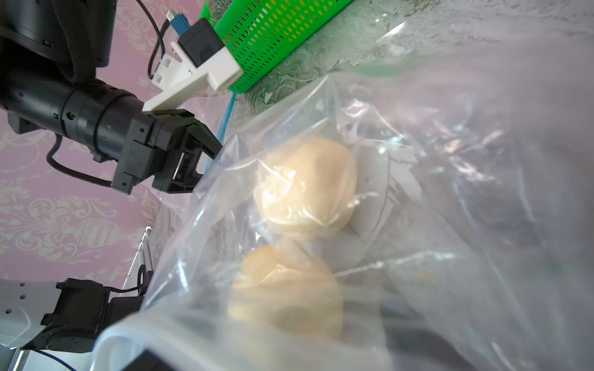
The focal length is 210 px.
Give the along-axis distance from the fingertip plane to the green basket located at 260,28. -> 0.251 meters along the approach axis.
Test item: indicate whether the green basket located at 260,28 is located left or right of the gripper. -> Left for the green basket located at 260,28.
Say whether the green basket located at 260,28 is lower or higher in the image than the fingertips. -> The green basket located at 260,28 is higher in the image.
